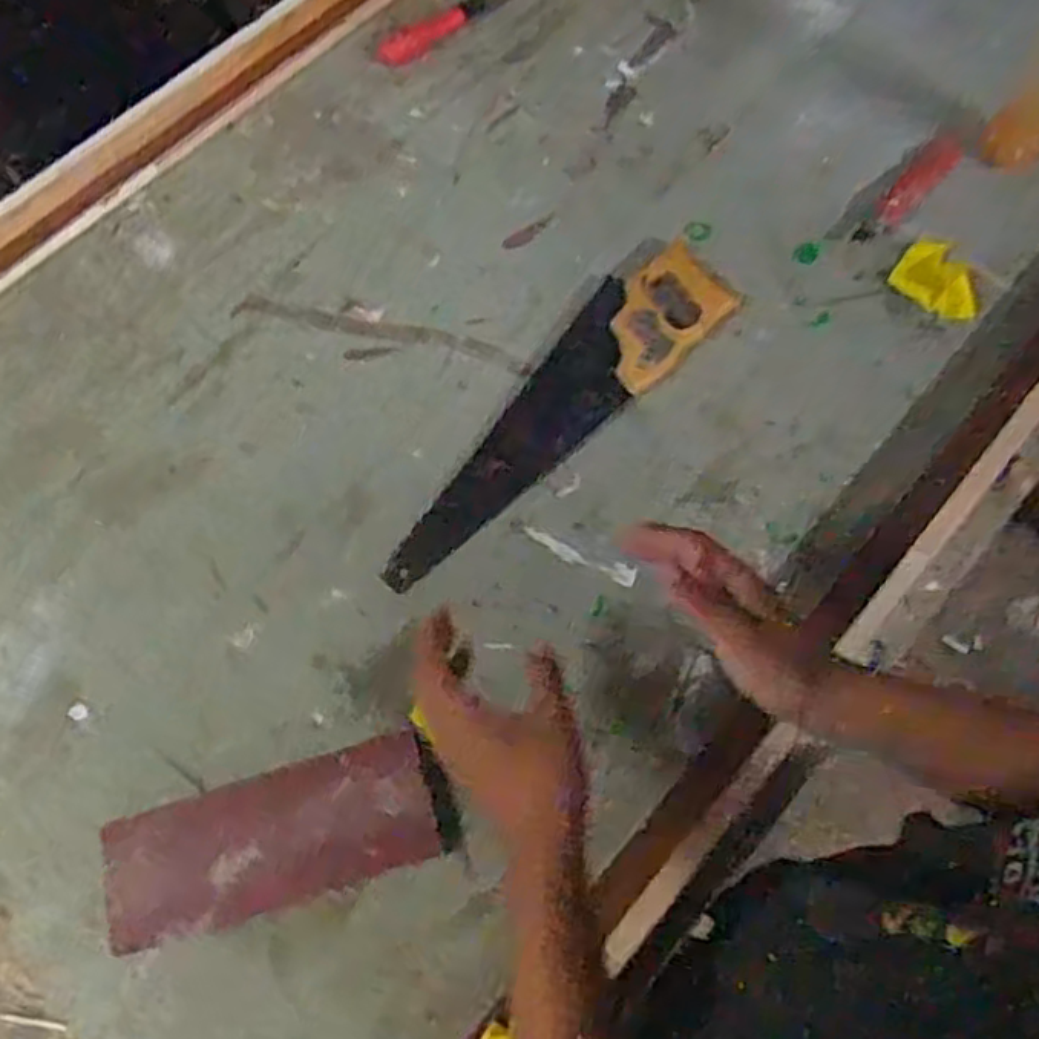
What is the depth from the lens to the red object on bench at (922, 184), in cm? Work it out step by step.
Opposite edges: (956, 137), (875, 222)
True span parallel to the image plane: about 11.5 cm
Apparent span = sqrt((956 - 875)^2 + (222 - 137)^2) = 117 px
Focal length: about 940 px
Depth = focal length * true span / apparent span = 940 * 11.5 / 117 = 92.4 cm
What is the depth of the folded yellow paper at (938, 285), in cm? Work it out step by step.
Opposite edges: (897, 259), (977, 314)
True span parallel to the image plane: about 9.0 cm
Apparent span = sqrt((977 - 897)^2 + (314 - 259)^2) = 97 px
Depth = focal length * true span / apparent span = 940 * 9.0 / 97 = 87.2 cm
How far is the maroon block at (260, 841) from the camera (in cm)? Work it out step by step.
Opposite edges: (105, 898), (451, 785)
True span parallel to the image plane: about 26.2 cm
Apparent span = sqrt((451 - 105)^2 + (898 - 785)^2) = 364 px
Depth = focal length * true span / apparent span = 940 * 26.2 / 364 = 67.7 cm
